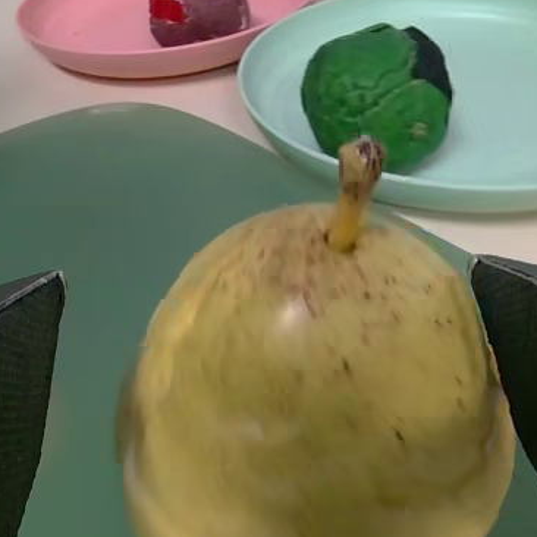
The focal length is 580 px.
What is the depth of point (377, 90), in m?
0.214
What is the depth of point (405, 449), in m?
0.075
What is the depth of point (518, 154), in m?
0.232
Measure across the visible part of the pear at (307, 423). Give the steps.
Real size: about 6.3 cm
Opposite edges: (138, 535), (479, 312)
Size in pixels = sqrt((479 - 138)^2 + (535 - 312)^2) = 407 px
